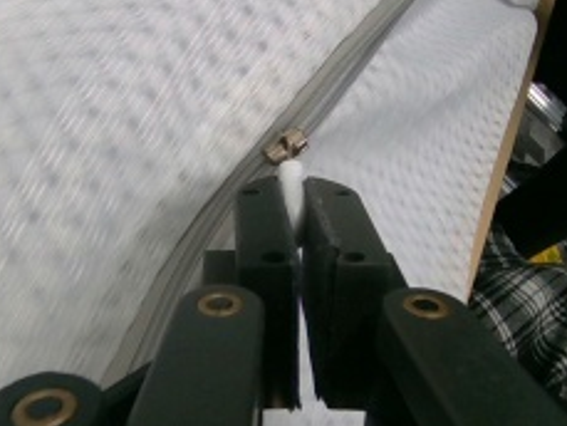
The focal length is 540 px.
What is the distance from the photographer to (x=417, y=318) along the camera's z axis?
0.07m

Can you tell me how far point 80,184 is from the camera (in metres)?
0.13

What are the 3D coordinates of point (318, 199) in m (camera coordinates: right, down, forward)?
(0.007, -0.003, 0.105)

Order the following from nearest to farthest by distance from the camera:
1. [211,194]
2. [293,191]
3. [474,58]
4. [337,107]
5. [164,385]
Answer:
1. [164,385]
2. [293,191]
3. [211,194]
4. [337,107]
5. [474,58]

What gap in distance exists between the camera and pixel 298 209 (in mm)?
112

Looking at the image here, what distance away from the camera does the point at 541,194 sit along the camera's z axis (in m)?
0.48

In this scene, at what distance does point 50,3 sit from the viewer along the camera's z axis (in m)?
0.15

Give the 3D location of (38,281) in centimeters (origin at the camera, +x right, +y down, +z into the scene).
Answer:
(-5.7, 1.6, 12.0)

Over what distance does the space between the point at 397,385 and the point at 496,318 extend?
244mm

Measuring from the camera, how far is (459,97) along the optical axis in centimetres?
24.0

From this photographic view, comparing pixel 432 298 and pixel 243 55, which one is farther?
pixel 243 55

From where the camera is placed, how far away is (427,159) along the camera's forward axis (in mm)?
217

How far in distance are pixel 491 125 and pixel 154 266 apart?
0.591 feet

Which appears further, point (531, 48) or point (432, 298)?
point (531, 48)

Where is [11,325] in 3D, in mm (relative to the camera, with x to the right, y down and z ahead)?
(-60, 25, 113)

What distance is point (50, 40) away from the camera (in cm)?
14.3

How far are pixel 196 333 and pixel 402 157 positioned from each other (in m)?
0.15

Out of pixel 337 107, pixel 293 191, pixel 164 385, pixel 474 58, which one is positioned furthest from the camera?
pixel 474 58

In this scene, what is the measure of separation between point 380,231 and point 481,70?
114 mm

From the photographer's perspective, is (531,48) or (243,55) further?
(531,48)

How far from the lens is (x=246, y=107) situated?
171mm

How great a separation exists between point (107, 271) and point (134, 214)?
17mm
